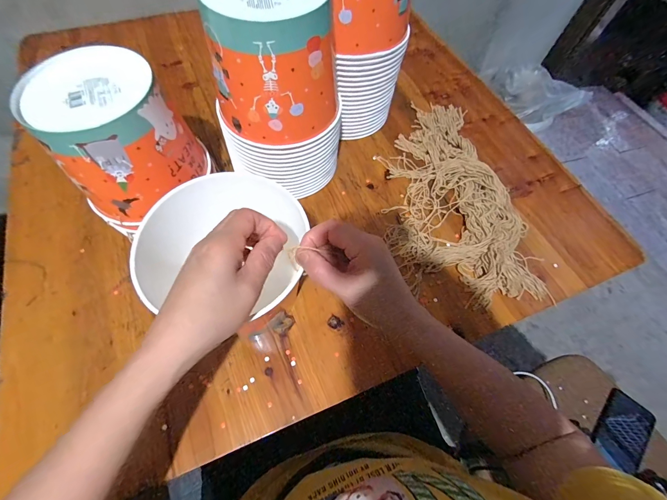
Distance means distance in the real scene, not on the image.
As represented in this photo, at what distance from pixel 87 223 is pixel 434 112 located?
1.967 feet

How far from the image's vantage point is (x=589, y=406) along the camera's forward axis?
2.132ft

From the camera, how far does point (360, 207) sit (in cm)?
47.7

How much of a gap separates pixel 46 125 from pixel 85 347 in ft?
0.82

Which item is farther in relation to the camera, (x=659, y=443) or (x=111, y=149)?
(x=659, y=443)

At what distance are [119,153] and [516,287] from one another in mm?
504

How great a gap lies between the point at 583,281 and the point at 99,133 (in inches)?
24.48

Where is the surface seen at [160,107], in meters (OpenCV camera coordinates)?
(-0.185, -0.153, 0.320)

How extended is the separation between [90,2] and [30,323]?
0.65 m

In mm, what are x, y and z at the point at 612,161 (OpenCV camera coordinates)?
(1526, -488, 1689)

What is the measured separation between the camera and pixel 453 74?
25.12 inches

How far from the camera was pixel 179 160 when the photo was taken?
14.29 inches

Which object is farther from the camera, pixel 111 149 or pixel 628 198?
pixel 628 198

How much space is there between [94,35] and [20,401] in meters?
0.69

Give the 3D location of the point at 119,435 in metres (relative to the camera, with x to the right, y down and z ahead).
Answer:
(-0.129, 0.111, 0.185)

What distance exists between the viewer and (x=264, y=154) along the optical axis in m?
0.39

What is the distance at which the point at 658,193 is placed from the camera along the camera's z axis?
164.1 centimetres

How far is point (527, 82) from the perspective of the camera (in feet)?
3.45

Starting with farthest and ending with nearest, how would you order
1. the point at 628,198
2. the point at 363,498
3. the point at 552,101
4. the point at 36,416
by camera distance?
the point at 628,198
the point at 552,101
the point at 36,416
the point at 363,498

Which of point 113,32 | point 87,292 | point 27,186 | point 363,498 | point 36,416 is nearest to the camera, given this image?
point 363,498

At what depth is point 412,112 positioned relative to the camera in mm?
570

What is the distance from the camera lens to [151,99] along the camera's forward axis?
30.9 cm

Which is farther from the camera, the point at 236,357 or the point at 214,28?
the point at 236,357
